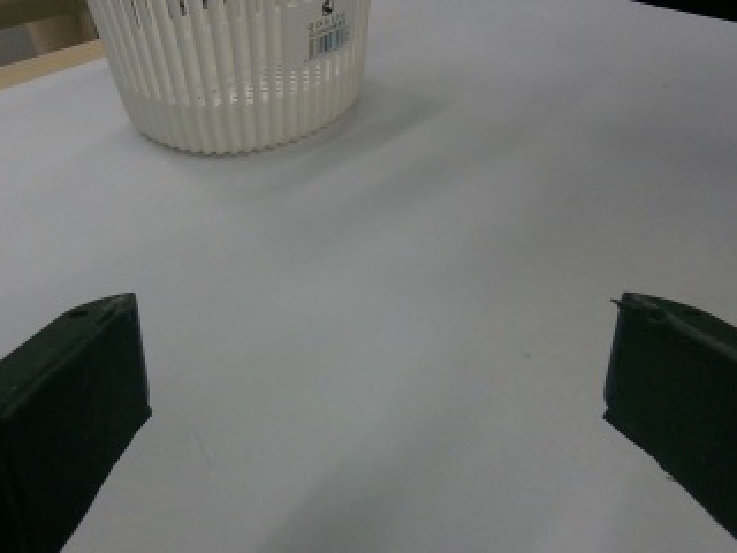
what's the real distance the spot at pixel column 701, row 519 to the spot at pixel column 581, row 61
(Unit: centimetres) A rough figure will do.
about 35 cm

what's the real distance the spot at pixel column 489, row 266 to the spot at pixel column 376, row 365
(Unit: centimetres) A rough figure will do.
about 7 cm

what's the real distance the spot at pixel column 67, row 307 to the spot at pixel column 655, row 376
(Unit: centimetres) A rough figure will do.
about 20 cm

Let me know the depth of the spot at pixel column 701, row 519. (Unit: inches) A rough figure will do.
about 6 in

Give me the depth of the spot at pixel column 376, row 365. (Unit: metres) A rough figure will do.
about 0.18 m

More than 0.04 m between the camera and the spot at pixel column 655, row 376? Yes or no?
yes

